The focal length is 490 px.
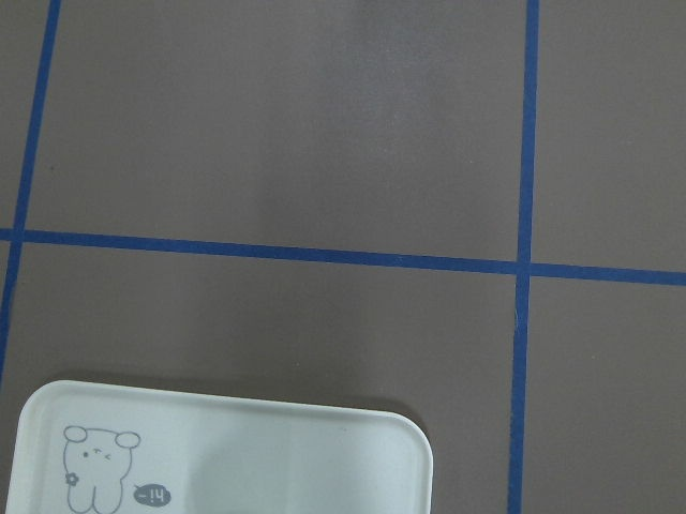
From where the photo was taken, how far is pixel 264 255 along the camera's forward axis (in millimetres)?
391

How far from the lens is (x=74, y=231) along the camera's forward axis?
1.311ft

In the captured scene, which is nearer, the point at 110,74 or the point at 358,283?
the point at 358,283

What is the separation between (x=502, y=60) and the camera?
0.40 metres

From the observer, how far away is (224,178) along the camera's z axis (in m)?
0.40

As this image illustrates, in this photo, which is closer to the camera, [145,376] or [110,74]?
[145,376]

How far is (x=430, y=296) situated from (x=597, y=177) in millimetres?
161

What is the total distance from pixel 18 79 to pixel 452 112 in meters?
0.36

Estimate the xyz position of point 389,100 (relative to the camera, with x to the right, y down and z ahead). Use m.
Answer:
(0.037, -0.126, 0.400)

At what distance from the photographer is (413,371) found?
0.38 m

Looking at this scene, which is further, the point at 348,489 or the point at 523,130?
the point at 523,130

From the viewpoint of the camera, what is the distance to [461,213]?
38.7cm

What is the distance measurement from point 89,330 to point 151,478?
124 mm

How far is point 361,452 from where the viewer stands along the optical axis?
368 millimetres

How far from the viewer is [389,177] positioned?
393mm

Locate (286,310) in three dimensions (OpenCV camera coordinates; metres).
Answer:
(-0.044, 0.043, 0.386)

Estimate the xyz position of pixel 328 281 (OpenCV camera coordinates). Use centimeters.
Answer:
(-1.2, 2.0, 38.6)

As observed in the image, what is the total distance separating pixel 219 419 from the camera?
375 mm

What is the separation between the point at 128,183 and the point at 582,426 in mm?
400

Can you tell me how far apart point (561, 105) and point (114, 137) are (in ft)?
1.19

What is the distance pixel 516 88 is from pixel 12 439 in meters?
0.48
